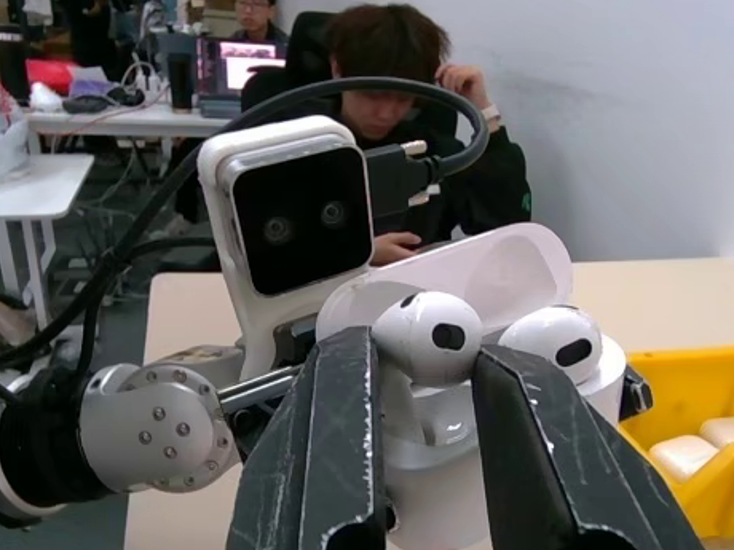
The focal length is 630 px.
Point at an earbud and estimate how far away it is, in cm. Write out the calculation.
Position in the image: (426, 337)
Edge pixels: (394, 303), (469, 367)
Size in the image = sqrt((469 - 394)^2 + (367 - 303)^2) = 99 px
True size: about 1.6 cm
Distance from the camera = focal length * true size / size in the image = 630 * 1.6 / 99 = 10.2 cm
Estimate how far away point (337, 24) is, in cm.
106.6
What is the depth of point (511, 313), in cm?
12.1
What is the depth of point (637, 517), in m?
0.06
